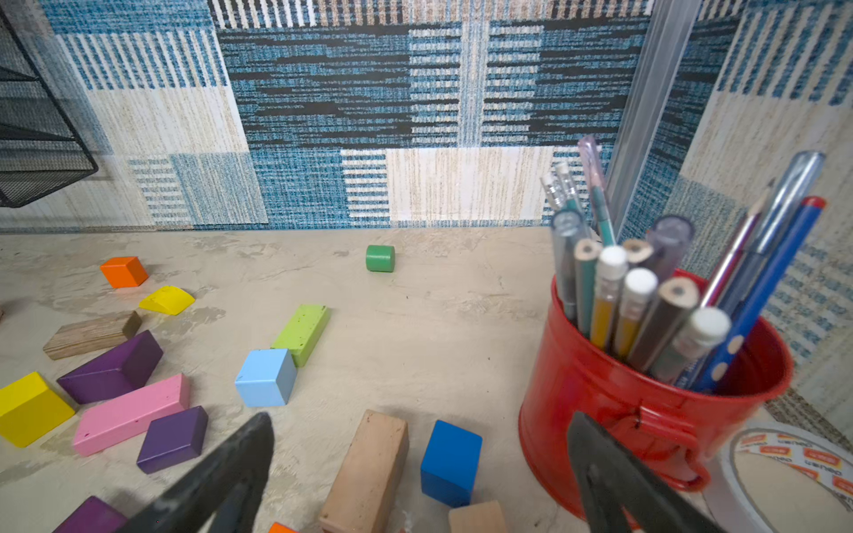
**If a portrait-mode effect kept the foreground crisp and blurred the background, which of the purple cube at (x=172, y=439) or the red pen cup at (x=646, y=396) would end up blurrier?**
the purple cube

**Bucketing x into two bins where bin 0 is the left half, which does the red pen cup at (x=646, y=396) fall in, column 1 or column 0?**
column 1

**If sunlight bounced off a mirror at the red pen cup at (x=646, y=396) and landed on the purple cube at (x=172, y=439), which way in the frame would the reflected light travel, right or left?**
left

